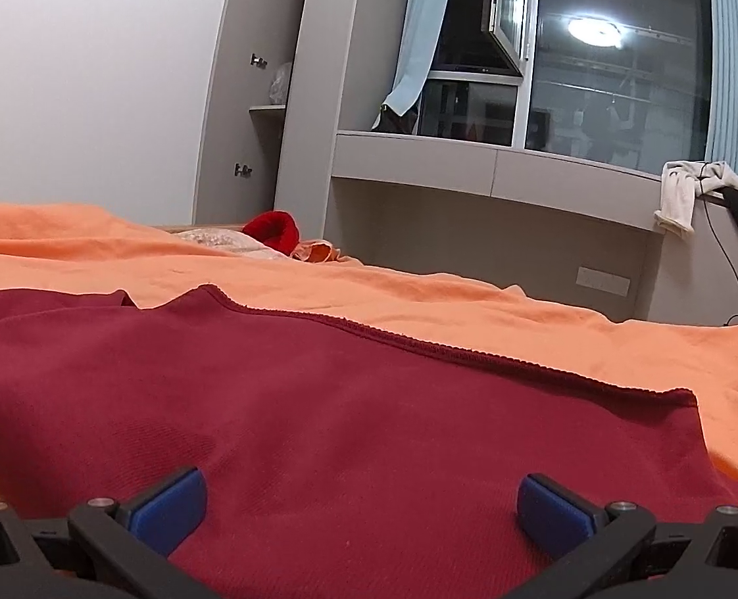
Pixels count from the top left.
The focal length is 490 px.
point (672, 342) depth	51.0cm
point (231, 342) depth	29.8cm
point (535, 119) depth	241.5cm
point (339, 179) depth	213.6cm
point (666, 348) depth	49.1cm
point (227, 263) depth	62.5cm
